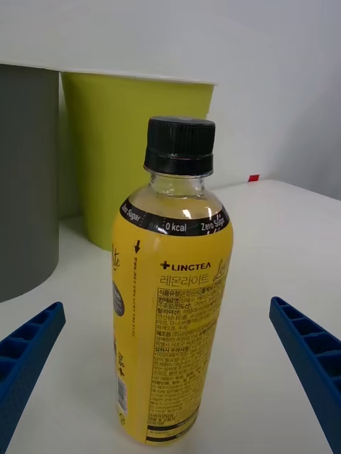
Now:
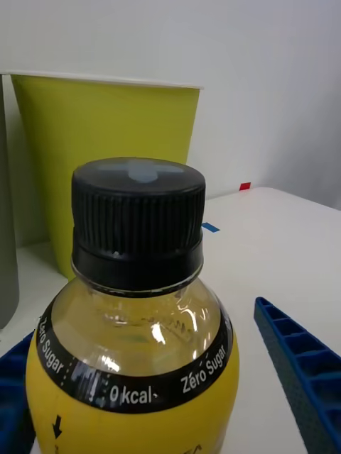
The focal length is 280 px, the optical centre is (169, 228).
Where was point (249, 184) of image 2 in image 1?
[258, 176]
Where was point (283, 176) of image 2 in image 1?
[291, 169]
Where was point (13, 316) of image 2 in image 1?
[56, 270]
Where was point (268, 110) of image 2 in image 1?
[277, 106]
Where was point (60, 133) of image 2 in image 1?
[100, 119]
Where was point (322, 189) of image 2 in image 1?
[330, 184]
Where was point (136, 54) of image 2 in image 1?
[158, 55]
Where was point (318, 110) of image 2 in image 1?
[326, 107]
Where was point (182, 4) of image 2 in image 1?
[200, 11]
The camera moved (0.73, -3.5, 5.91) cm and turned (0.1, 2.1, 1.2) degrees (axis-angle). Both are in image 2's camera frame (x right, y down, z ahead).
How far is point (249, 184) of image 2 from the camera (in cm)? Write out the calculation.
Match in image 1: (258, 176)
Lens distortion: small
Corrected for the turn = (258, 176) rotated by (-0.1, -2.1, -1.2) degrees = (246, 175)
Disparity in y = 175 - 184 = -9 px, too small to triangulate
Estimated depth ≈ 73.3 cm
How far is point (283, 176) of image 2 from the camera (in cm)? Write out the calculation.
Match in image 1: (291, 169)
Lens distortion: small
Corrected for the turn = (291, 169) rotated by (-0.1, -2.1, -1.2) degrees = (278, 168)
Disparity in y = 168 - 176 = -8 px, too small to triangulate
Estimated depth ≈ 81.7 cm
